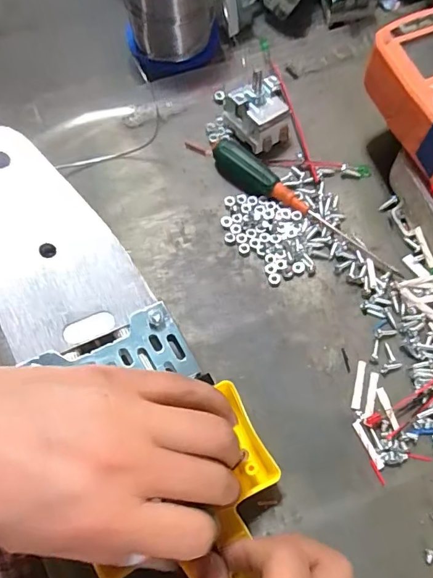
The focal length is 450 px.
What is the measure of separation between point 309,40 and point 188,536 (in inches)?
14.10

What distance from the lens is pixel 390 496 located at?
0.224 meters

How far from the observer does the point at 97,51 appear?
37.8 centimetres

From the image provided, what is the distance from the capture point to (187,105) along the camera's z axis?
1.176 ft

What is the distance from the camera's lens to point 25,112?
355mm

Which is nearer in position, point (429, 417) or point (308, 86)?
point (429, 417)

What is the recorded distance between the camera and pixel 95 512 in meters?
0.150

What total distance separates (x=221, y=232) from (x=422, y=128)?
0.427 feet

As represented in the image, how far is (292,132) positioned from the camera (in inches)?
13.19

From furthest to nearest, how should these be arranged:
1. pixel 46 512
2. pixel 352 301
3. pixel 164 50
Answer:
pixel 164 50
pixel 352 301
pixel 46 512

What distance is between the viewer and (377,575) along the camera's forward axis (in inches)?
8.10

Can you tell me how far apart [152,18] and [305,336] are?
23.4cm

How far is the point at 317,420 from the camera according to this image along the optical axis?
0.807 feet

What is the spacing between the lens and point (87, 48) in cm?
38.0

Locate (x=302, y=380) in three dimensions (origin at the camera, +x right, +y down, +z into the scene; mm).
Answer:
(52, 55, 259)

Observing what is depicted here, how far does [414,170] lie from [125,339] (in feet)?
0.656

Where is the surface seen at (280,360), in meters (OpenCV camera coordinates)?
(0.039, 0.044, 0.265)

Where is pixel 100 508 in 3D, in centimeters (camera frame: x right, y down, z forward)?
(-4.0, 7.7, 15.1)

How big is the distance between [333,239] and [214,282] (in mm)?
82

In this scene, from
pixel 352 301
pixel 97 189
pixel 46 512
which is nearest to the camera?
pixel 46 512

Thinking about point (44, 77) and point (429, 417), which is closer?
point (429, 417)

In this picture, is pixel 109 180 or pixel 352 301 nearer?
pixel 352 301

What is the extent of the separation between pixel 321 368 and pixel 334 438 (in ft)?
0.139
